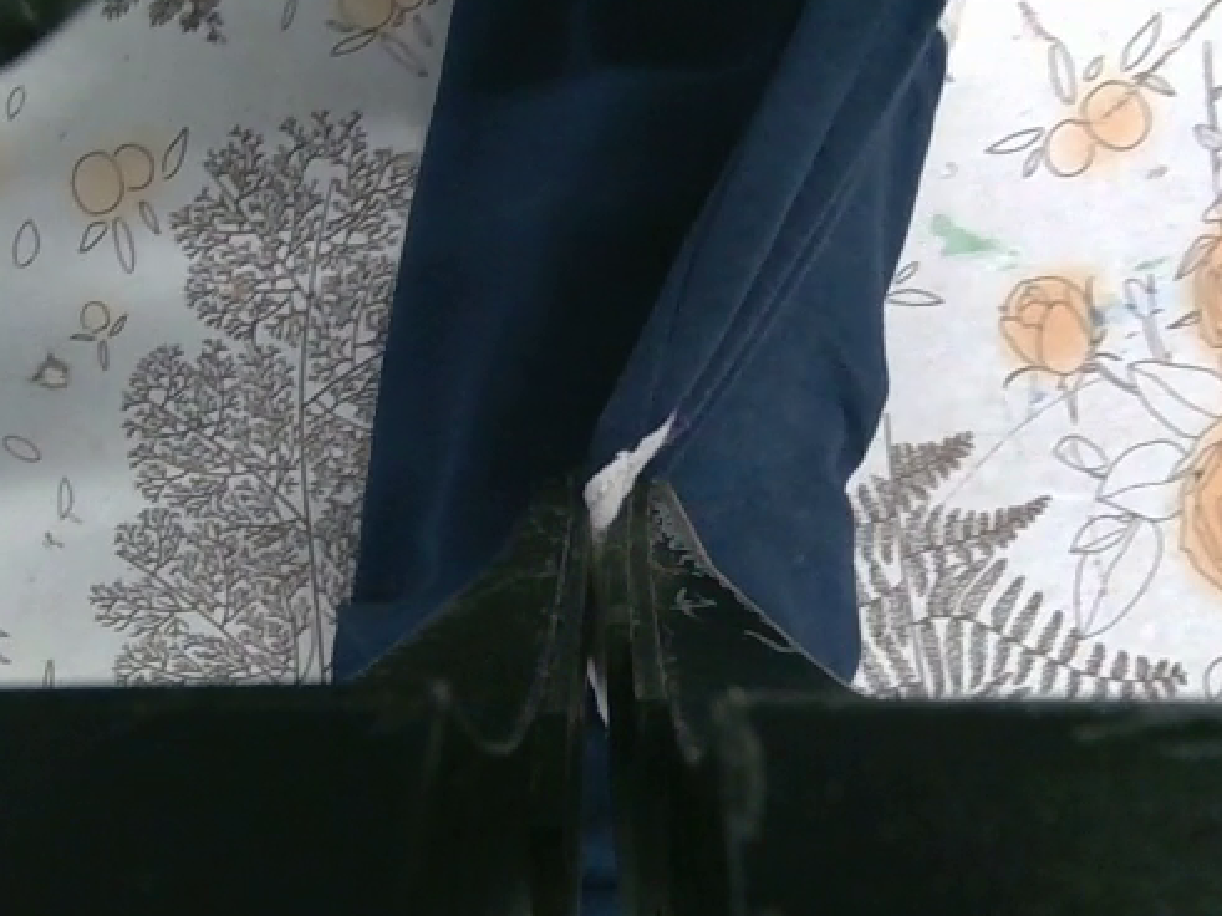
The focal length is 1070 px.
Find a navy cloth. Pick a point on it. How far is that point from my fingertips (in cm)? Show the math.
Where the fingertips would meet: pixel (616, 507), depth ≈ 14.9 cm
Navy cloth: pixel (683, 118), depth ≈ 18.6 cm
Forward = object depth - fingertip depth = 18.6 - 14.9 = 3.7 cm
Right of the fingertips ≈ 1.1 cm
Down from the fingertips ≈ -6.3 cm
Total distance = √(forward² + right² + down²) = √(3.7² + 1.1² + (-6.3)²) = 7.4 cm
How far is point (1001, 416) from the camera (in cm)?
19.9
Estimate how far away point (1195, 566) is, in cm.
20.2
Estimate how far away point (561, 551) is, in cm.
11.0
